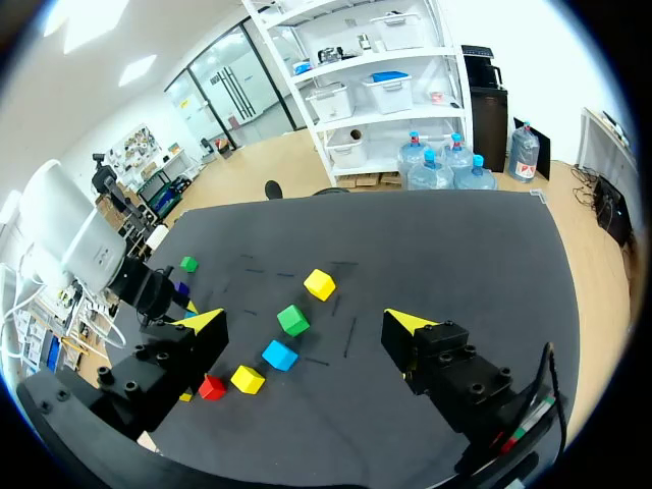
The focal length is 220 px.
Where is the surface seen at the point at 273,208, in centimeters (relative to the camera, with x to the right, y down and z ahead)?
(-9.6, -7.2, 53.8)

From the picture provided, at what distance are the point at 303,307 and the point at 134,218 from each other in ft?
8.78

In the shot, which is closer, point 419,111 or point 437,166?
point 437,166

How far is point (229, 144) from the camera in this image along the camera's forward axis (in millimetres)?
4038

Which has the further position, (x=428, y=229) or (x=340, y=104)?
(x=340, y=104)

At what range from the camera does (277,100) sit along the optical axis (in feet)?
9.75

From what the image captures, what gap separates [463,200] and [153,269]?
0.91 meters

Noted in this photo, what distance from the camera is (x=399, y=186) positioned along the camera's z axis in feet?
4.96

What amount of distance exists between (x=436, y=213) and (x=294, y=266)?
274mm

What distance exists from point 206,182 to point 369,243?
386.6 cm

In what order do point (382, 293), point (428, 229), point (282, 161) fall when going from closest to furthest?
point (382, 293), point (428, 229), point (282, 161)

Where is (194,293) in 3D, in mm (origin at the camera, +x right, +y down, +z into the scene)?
(-273, 133, 435)

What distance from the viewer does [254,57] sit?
2.39m

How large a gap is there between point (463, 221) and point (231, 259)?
1.563 ft

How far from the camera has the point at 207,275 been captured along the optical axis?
1.511ft

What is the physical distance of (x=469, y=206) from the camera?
1.035 ft

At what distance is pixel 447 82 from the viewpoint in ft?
3.52

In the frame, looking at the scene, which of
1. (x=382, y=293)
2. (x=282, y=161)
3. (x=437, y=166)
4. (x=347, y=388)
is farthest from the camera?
(x=282, y=161)

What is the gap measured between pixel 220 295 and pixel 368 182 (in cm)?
147.0

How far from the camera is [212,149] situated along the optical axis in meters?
4.21

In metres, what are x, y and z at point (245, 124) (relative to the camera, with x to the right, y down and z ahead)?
(-1.241, -2.094, 3.500)

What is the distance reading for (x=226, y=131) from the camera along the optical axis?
3713 mm

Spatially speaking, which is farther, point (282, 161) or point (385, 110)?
point (282, 161)
